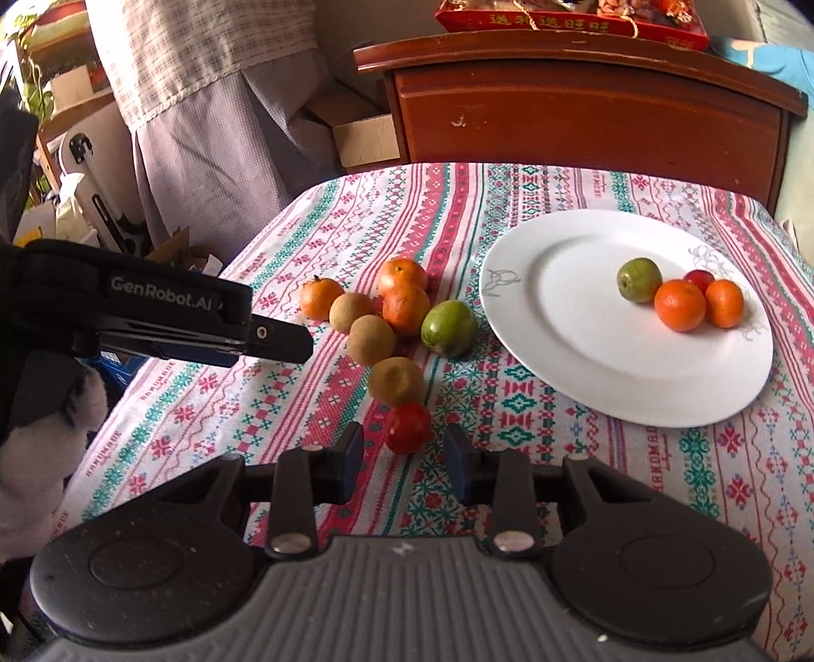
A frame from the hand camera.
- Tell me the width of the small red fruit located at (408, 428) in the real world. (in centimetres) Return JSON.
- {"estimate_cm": 2.0}
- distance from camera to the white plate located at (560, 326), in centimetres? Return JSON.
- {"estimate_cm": 20.6}
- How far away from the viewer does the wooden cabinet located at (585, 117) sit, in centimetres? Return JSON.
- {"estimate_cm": 29.1}
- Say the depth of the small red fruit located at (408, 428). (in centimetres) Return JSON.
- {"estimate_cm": 16.8}
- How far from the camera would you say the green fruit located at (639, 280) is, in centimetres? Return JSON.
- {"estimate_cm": 19.4}
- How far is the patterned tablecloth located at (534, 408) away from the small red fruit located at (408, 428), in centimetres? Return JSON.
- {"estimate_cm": 6.3}
